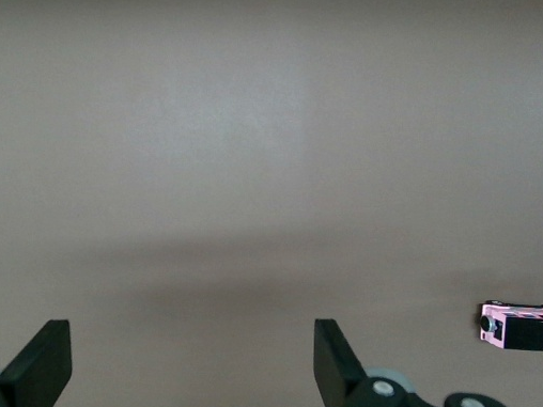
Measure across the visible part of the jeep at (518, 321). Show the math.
Actual size ≈ 5.8 cm
Edges: (516, 349), (520, 305)
Apparent size = √((520 − 516)² + (349 − 305)²) = 44 px
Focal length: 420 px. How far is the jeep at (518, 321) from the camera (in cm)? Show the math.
Depth = focal length × actual size / apparent size = 420 × 5.8 / 44 = 55.4 cm
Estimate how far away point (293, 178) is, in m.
0.582
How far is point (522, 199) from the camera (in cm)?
58.4
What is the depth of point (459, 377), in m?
0.583
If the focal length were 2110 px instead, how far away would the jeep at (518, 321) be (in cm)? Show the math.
Depth = focal length × actual size / apparent size = 2110 × 5.8 / 44 = 278.1 cm
